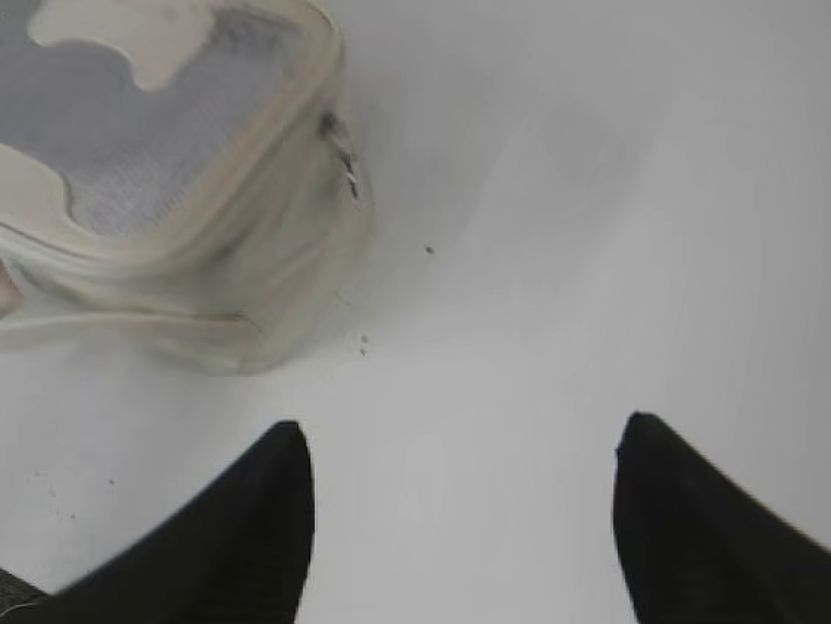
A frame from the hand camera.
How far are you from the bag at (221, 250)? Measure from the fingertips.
18.9 centimeters.
